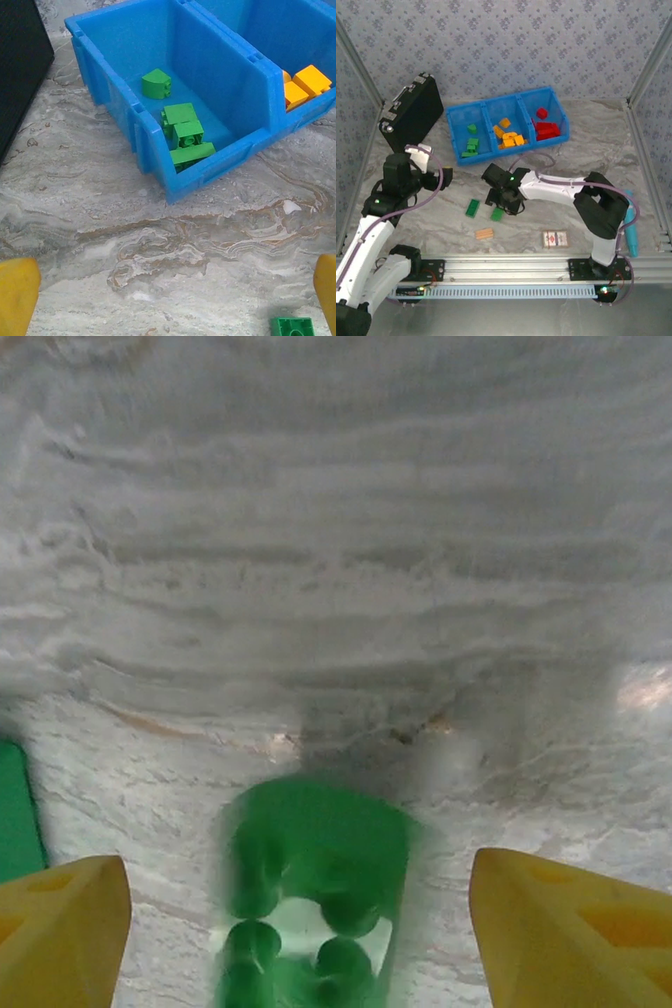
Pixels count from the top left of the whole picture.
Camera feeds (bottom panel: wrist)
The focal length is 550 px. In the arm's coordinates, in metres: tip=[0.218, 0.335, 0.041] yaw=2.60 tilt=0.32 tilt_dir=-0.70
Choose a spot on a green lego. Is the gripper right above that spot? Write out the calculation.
Green lego: pixel (315, 875)
Going straight down, the gripper lands at: (300, 879)
Error right in the image ≈ 0.003 m
Error up in the image ≈ 0.002 m
Image right, in the arm's axes = (cos(yaw), sin(yaw)) = (cos(2.60), sin(2.60)) = (-0.857, 0.516)
Image up, in the arm's axes = (-sin(yaw), cos(yaw)) = (-0.516, -0.857)
Move = error right × image right + error up × image up = 0.003 × (-0.857, 0.516) + 0.002 × (-0.516, -0.857) = (-0.004, 0.000) m
Target = tip + move = (0.218, 0.335) + (-0.004, 0.000) = (0.214, 0.335) m
Length of the move = √((-0.004)² + 0.000²) = 0.004 m
Lined up (within 0.02 m)? 0.004 < 0.02, so yes
